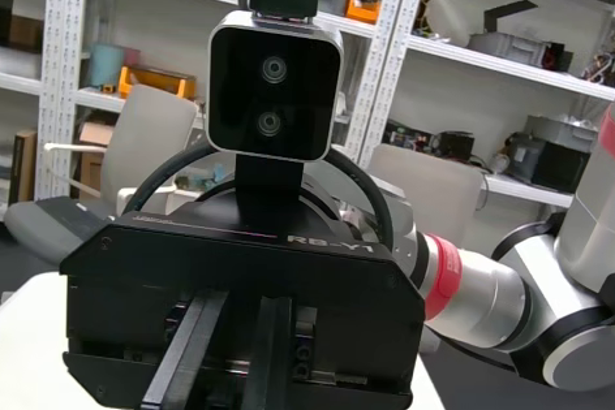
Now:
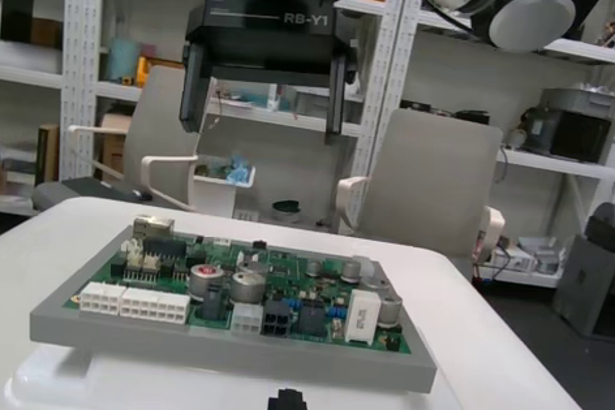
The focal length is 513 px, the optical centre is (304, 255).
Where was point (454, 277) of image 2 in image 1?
[418, 377]
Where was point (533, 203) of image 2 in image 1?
[512, 226]
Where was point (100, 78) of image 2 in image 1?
[81, 86]
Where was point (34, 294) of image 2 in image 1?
out of view
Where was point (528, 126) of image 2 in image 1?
[511, 152]
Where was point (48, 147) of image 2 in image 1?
[25, 155]
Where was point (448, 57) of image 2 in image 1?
[437, 78]
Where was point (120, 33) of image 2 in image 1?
[103, 34]
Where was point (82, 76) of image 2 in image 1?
[62, 83]
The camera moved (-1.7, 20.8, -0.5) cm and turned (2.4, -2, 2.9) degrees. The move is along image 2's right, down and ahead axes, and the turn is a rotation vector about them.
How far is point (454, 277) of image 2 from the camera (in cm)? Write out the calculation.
Match in image 1: (418, 377)
Lens distortion: small
Corrected for the turn = (418, 377) rotated by (-2.4, 2, -2.9) degrees = (445, 395)
Parallax in y = 395 − 277 = 118 px
Pixels from centre = 395 − 255 = 140 px
Depth = (focal length × move down − pixels from centre × move ahead) / parallax = (513 × 20.8 − 140 × (-0.5)) / 118 = (10670.4 − (-70)) / 118 = 10740.4 / 118 = 91.0 cm
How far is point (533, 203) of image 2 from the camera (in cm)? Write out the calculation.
Match in image 1: (512, 226)
Lens distortion: small
Corrected for the turn = (512, 226) rotated by (-2.4, 2, -2.9) degrees = (532, 236)
Parallax in y = 236 − 203 = 33 px
Pixels from centre = 236 − 255 = -19 px
Depth = (focal length × move down − pixels from centre × move ahead) / parallax = (513 × 20.8 − (-19) × (-0.5)) / 33 = (10670.4 − 9.5) / 33 = 10660.9 / 33 = 323.1 cm
